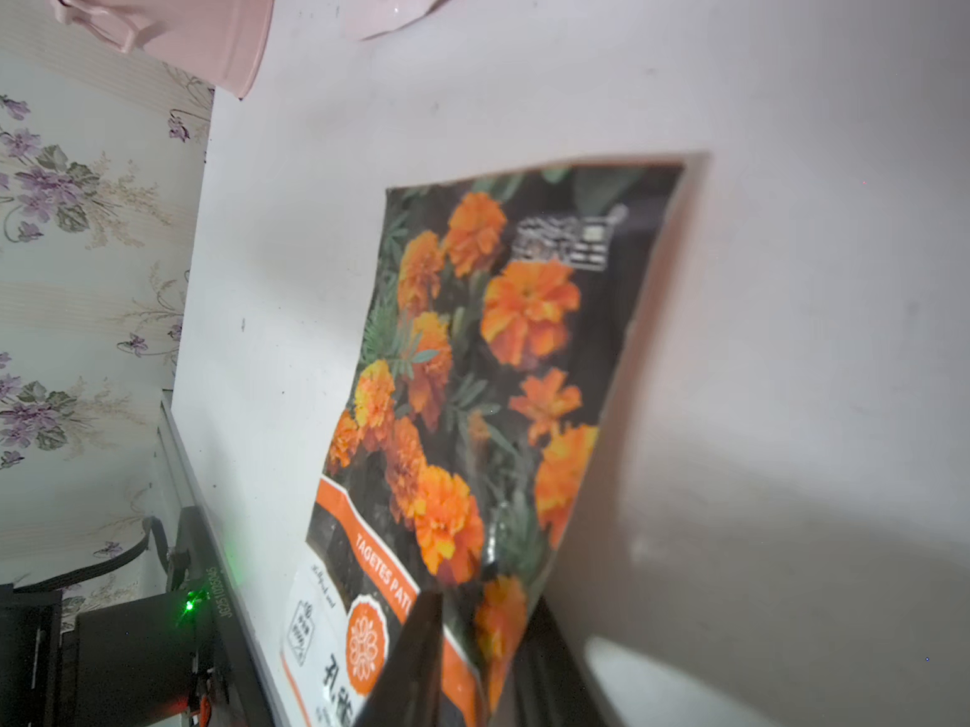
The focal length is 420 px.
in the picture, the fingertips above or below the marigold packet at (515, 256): Below.
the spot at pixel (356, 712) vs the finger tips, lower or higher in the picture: Lower.
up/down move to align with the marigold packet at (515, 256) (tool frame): Up by 6.7 cm.
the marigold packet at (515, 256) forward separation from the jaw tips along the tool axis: 3.2 cm.
